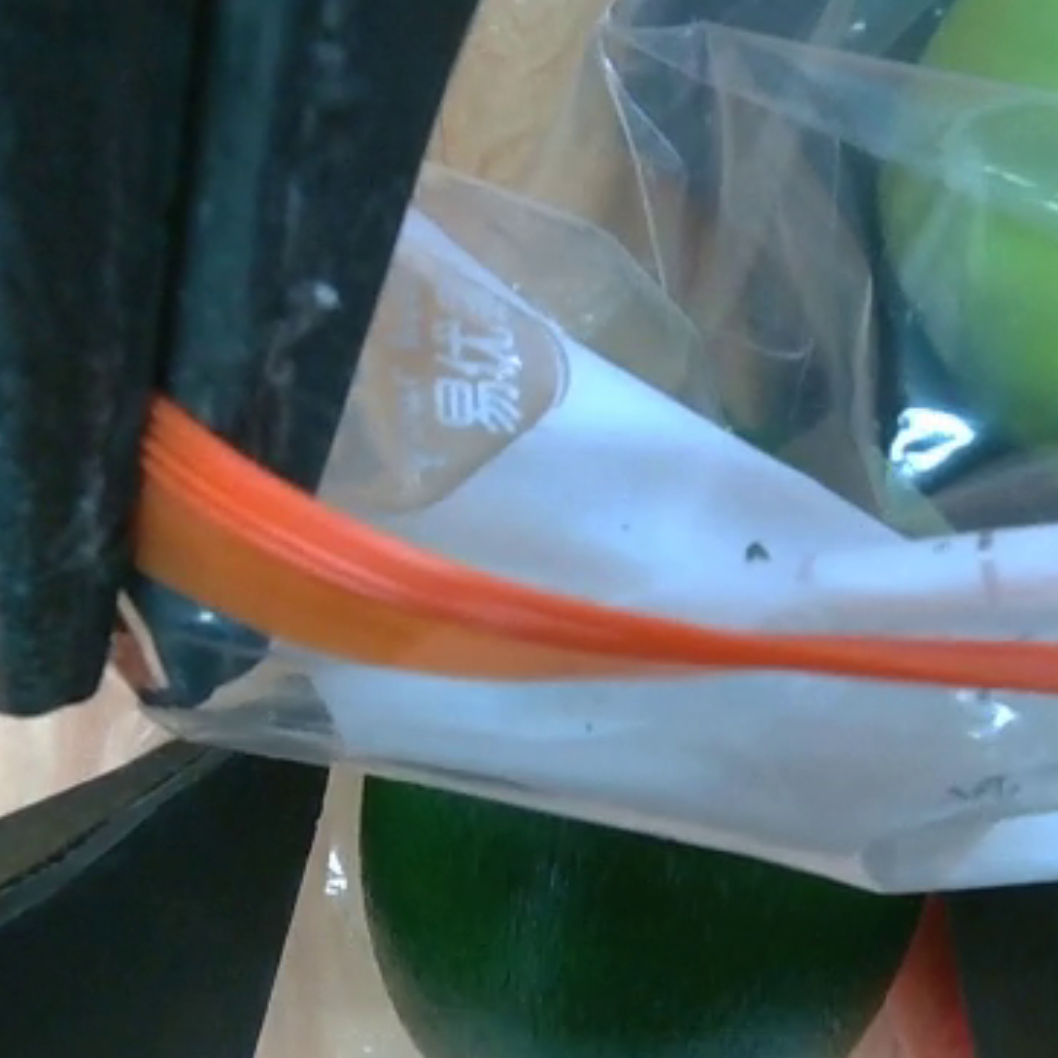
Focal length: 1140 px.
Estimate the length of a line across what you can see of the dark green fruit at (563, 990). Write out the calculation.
Actual size ≈ 5.2 cm
Endpoints: (373, 947), (845, 1054)
Size in the image = √((845 - 373)² + (1054 - 947)²) = 484 px
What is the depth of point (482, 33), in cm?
15.3
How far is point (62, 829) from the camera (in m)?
0.094
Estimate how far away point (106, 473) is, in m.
0.048
